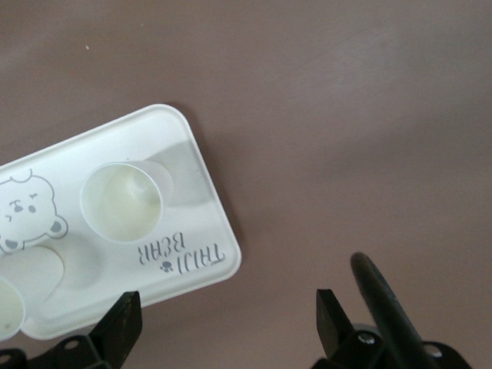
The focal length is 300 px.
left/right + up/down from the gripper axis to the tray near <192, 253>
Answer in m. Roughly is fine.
Left 0.06 m, then down 0.05 m.
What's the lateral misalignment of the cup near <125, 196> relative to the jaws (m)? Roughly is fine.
Left 0.13 m.
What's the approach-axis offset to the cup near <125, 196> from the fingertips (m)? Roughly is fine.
About 0.19 m.
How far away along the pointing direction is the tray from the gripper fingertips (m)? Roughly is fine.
About 0.20 m.
